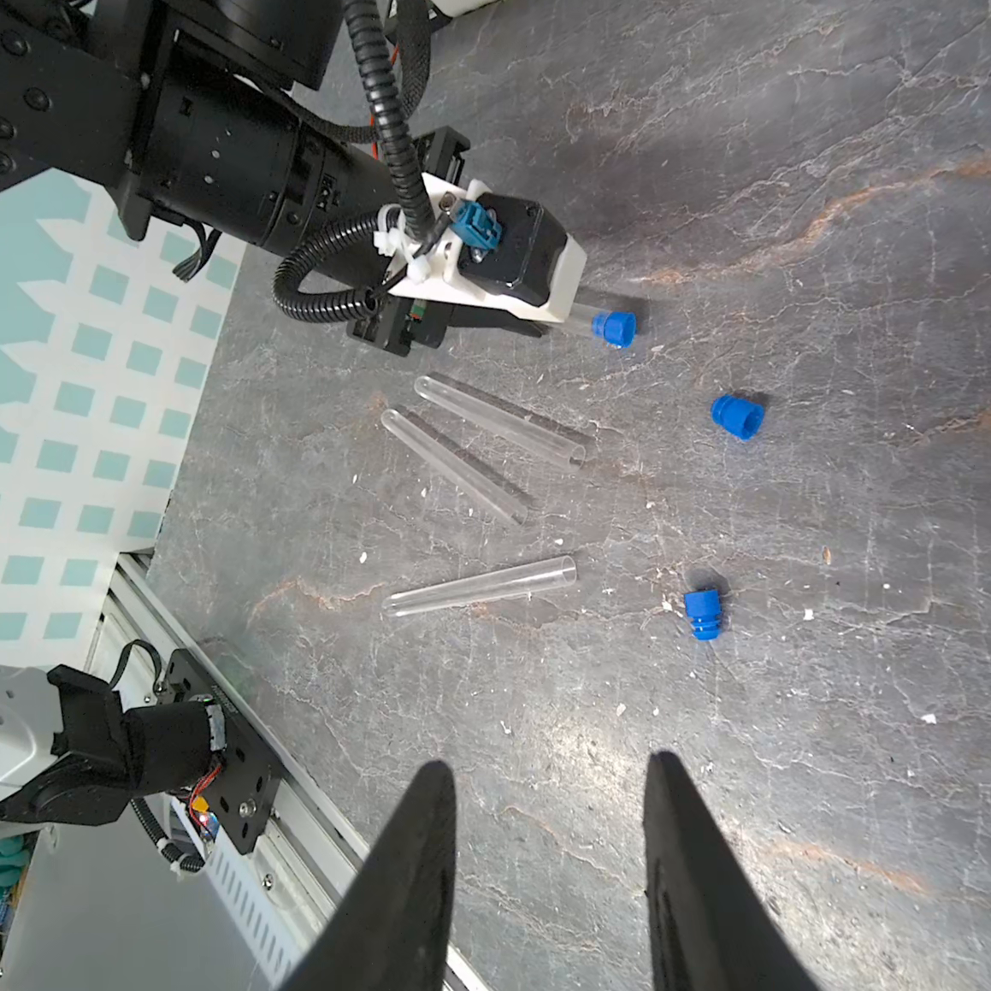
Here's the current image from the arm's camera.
The forward distance from the fingertips along the gripper's pointing direction to the bare tube located at 545,443 is 24.7 cm.
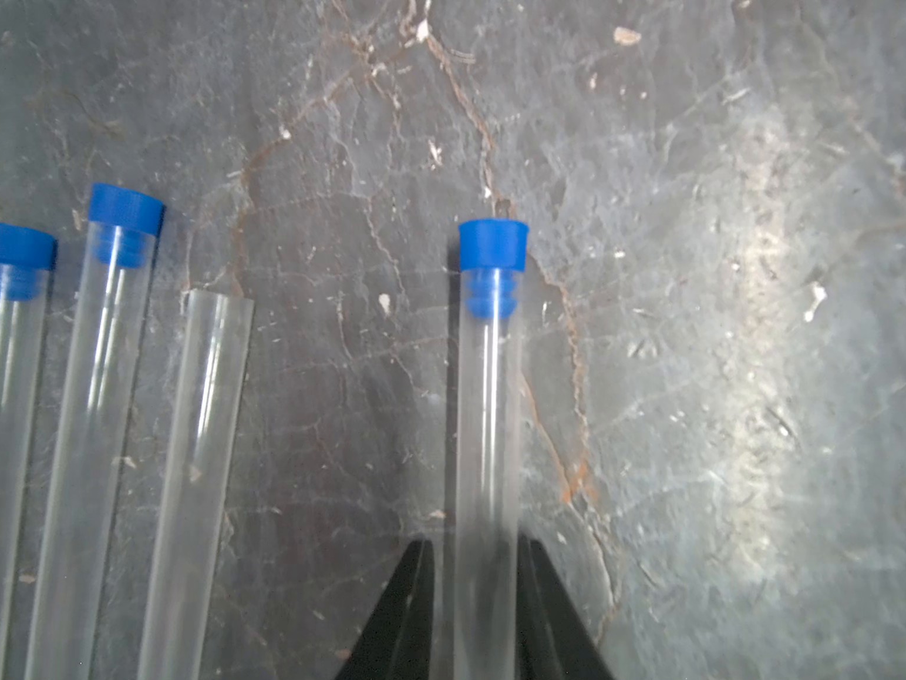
The forward distance from the fingertips along the gripper's pointing direction to the test tube located at 495,238 is 3.1 cm.
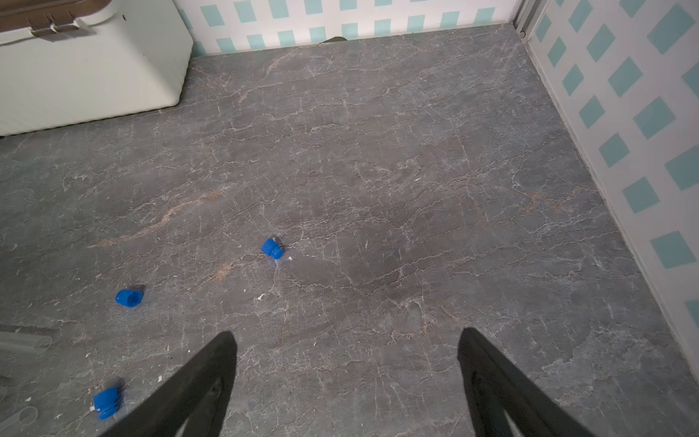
The forward distance from the fingertips along the gripper's pointing direction to the blue stopper located at 273,251 is 15.9 cm.
